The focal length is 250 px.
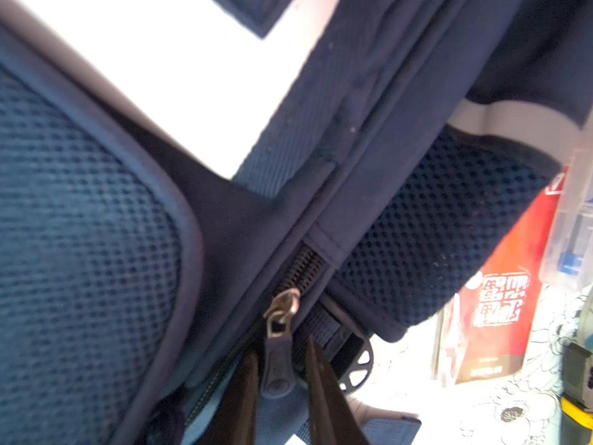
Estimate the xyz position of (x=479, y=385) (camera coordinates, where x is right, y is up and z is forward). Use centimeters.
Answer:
(13.9, -11.6, 20.3)

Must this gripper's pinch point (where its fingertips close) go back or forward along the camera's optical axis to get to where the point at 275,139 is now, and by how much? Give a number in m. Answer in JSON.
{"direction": "back", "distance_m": 0.036}

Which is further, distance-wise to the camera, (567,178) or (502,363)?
(502,363)

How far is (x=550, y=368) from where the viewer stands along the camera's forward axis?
22.1 cm

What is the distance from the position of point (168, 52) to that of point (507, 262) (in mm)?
209

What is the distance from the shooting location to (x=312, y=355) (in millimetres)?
85

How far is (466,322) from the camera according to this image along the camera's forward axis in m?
0.177

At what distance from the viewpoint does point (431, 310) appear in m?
0.086

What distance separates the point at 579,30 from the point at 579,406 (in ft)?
0.947

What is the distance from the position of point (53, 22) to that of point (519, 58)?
11.8cm

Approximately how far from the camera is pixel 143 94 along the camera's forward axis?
49 millimetres

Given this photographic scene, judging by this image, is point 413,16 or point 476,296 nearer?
point 413,16

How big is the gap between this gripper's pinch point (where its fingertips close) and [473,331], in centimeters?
15.2

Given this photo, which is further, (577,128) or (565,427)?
(565,427)

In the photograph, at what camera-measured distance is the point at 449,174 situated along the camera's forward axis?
0.273 ft

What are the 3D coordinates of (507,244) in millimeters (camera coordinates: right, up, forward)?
(132, -13, 167)

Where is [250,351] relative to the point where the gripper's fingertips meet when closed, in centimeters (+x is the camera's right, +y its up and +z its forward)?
(-0.9, 0.6, -0.8)

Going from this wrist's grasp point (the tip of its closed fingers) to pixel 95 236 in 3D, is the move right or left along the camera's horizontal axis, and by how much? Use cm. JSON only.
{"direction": "left", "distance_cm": 3.5}

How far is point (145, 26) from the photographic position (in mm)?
46

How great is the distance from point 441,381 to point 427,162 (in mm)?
177

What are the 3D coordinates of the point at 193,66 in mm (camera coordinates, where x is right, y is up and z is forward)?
(-22, 30, 50)

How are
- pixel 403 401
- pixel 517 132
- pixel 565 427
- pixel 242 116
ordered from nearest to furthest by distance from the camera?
pixel 242 116 < pixel 517 132 < pixel 403 401 < pixel 565 427

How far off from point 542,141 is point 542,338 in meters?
0.210

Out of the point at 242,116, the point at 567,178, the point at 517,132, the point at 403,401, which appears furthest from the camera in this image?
the point at 403,401

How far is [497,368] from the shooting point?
19.3 cm

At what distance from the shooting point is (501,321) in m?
0.182

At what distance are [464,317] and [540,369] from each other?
109 mm
